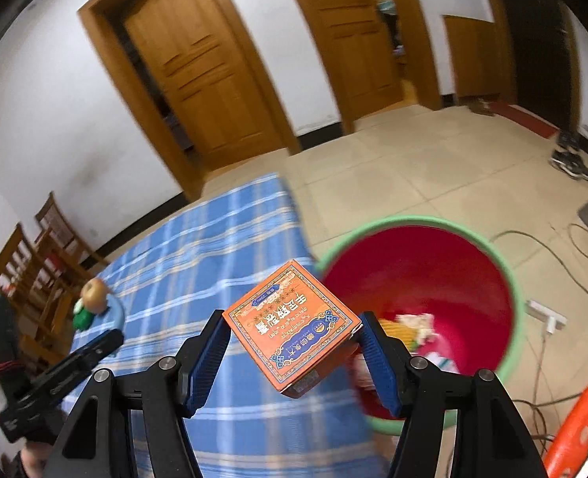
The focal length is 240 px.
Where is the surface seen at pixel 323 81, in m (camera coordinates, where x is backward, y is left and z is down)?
(-1.437, -0.199, -1.103)

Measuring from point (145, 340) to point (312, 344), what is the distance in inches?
11.70

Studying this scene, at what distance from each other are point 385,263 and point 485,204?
944 mm

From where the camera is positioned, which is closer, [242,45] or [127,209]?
[242,45]

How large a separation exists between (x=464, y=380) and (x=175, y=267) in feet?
1.266

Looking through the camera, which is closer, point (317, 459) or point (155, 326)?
point (317, 459)

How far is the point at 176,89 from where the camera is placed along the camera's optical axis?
159.2 centimetres

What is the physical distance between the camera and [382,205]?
1091mm

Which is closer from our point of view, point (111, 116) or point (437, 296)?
point (437, 296)

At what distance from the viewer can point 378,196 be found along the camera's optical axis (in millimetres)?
1145

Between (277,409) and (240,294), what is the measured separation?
136mm

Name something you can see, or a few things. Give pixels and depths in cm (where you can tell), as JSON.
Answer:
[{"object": "orange stool", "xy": [581, 431]}, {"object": "orange printed carton", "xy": [292, 327], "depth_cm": 9.5}, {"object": "power strip", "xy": [546, 317]}]

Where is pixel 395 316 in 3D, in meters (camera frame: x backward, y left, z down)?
(-0.406, -0.187, 0.140)

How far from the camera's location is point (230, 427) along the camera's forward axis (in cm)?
16.4

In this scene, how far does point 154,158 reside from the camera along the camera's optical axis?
1568 millimetres

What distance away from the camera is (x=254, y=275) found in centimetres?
28.5

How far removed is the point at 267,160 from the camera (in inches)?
73.47

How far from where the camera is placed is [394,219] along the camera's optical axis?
0.285m
